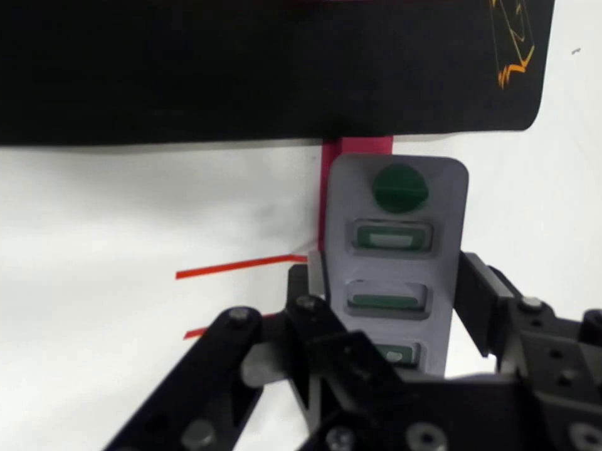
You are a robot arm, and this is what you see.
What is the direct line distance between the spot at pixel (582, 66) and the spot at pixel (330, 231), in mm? 282 mm
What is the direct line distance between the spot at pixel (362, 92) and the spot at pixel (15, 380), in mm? 163 mm
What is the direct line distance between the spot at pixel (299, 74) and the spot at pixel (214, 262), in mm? 79 mm
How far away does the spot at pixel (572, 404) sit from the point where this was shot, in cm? 7.7 cm
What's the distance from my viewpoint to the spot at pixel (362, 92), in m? 0.185 m
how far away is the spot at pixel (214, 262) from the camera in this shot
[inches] 6.4 in
